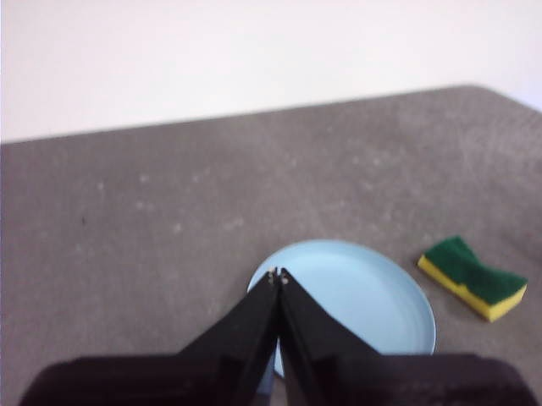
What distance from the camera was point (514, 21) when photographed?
3.372 ft

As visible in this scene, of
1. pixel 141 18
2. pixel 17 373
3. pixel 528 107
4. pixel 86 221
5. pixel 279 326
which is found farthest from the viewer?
pixel 528 107

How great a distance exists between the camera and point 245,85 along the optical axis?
822 mm

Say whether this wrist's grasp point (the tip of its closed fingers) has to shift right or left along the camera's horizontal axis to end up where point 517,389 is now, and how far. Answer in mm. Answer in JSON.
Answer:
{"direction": "right", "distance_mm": 33}

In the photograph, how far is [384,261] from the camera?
48.3cm

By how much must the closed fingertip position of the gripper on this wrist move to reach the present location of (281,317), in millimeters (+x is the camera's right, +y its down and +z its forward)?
(1, 5, -24)

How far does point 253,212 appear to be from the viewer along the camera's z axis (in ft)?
1.904

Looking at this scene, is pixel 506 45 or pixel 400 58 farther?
pixel 506 45

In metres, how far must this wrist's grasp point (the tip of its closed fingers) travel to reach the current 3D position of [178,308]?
0.330

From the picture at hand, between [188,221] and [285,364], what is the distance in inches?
18.42

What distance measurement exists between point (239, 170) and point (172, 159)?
0.125 metres

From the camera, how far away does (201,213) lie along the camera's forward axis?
1.872 ft

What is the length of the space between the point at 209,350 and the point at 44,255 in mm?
490

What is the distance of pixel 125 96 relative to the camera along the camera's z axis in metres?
0.735

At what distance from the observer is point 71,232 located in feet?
1.710

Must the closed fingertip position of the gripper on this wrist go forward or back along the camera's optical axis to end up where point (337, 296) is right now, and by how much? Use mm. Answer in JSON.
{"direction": "forward", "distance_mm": 321}

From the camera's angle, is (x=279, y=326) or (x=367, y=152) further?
(x=367, y=152)

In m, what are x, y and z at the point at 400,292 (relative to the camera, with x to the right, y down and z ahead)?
(0.145, 0.105, 0.455)

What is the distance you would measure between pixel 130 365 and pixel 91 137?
0.773 meters

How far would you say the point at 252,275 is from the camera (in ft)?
1.572

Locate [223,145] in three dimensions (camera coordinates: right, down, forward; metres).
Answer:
(-0.104, -0.114, 0.744)

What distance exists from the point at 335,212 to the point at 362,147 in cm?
23.4

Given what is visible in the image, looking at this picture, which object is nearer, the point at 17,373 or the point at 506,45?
the point at 17,373

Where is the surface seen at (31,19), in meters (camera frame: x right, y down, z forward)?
(-0.386, -0.291, 0.603)

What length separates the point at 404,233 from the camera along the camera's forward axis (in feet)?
1.853

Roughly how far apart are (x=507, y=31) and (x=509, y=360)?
971 millimetres

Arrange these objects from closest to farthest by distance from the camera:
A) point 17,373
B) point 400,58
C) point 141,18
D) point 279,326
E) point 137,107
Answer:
1. point 279,326
2. point 17,373
3. point 141,18
4. point 137,107
5. point 400,58
